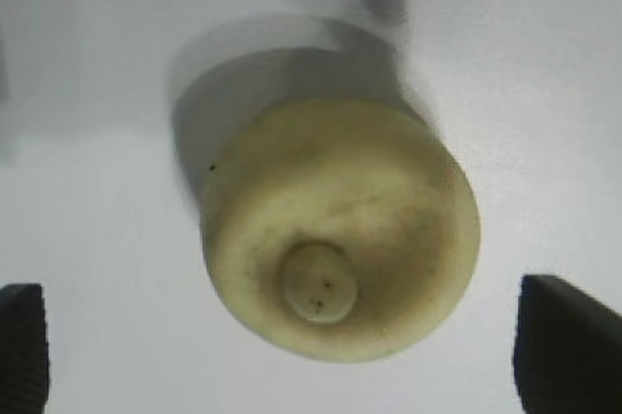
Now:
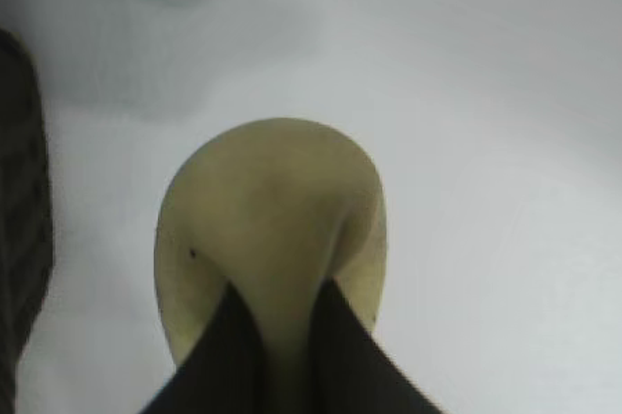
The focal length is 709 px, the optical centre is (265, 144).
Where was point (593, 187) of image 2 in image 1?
[603, 192]
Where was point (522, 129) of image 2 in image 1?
[496, 105]
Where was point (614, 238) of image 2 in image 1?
out of view
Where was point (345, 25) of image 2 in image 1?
out of view
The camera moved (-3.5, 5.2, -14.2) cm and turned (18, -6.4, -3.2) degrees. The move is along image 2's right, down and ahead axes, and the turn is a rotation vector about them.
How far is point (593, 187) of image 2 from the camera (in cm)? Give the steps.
Match in image 1: (603, 192)
Lens distortion: small
Corrected for the turn = (603, 192) rotated by (-18, 6.4, 3.2) degrees = (730, 465)
Parallax in y = 465 − 187 = 278 px
Pixels from centre = 465 − 144 = 321 px
Depth = (focal length × move down − pixels from centre × move ahead) ÷ parallax = (709 × 5.2 − 321 × (-14.2)) ÷ 278 = (3686.8 − (-4558.2)) ÷ 278 = 8245 ÷ 278 = 29.7 cm
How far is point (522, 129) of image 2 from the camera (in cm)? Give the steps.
Match in image 1: (496, 105)
Lens distortion: small
Corrected for the turn = (496, 105) rotated by (-18, 6.4, 3.2) degrees = (594, 352)
Parallax in y = 352 − 129 = 223 px
Pixels from centre = 352 − 144 = 208 px
Depth = (focal length × move down − pixels from centre × move ahead) ÷ parallax = (709 × 5.2 − 208 × (-14.2)) ÷ 223 = (3686.8 − (-2953.6)) ÷ 223 = 6640.4 ÷ 223 = 29.8 cm
